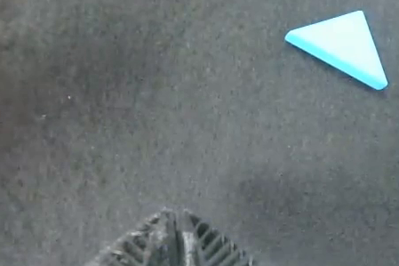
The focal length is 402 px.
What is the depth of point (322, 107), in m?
0.182
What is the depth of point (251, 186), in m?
0.175
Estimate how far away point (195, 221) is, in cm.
12.6
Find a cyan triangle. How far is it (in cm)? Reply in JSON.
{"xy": [342, 44], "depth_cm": 17.6}
